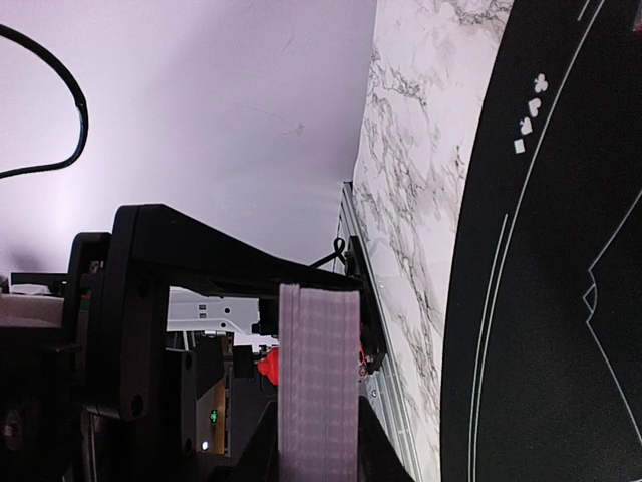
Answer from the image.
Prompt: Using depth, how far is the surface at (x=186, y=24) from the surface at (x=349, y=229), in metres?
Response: The real-world distance between the surface at (x=186, y=24) and the surface at (x=349, y=229) is approximately 0.397 metres.

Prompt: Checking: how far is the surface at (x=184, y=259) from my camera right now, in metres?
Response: The surface at (x=184, y=259) lies at roughly 0.102 metres from the camera.

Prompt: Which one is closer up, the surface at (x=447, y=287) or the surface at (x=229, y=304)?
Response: Of the surface at (x=447, y=287) and the surface at (x=229, y=304), the lower depth value goes to the surface at (x=447, y=287).

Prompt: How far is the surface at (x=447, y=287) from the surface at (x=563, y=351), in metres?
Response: The distance of the surface at (x=447, y=287) from the surface at (x=563, y=351) is about 0.115 metres.

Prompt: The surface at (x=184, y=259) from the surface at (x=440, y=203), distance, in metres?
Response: Going straight from the surface at (x=184, y=259) to the surface at (x=440, y=203) covers 0.190 metres.

